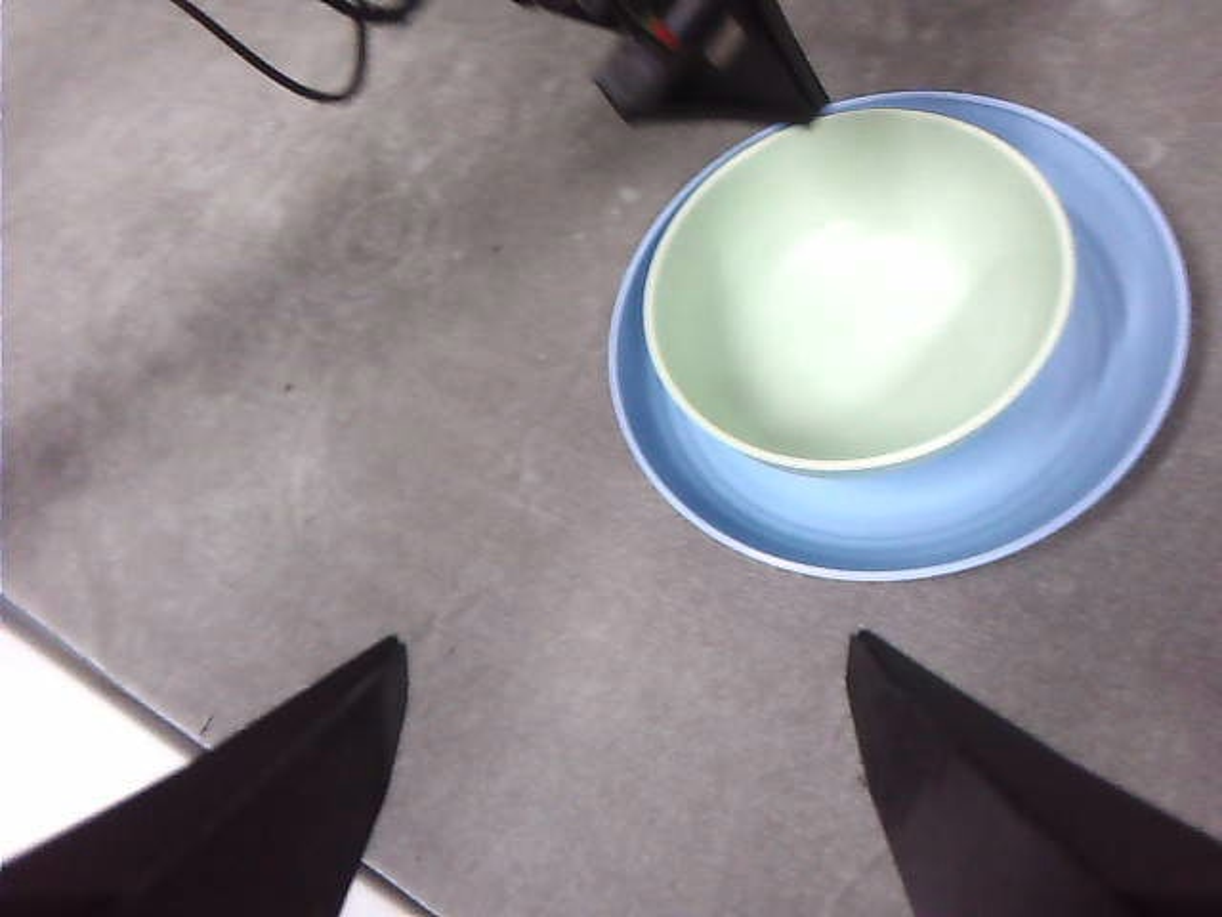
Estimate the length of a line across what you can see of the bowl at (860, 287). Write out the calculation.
Real size ≈ 14.2 cm
Edge pixels: (665, 388), (1054, 193)
Size in the image = √((1054 - 665)² + (388 - 193)²) = 435 px
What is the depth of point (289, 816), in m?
0.088
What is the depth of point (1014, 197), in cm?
29.4
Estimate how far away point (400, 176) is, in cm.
45.5
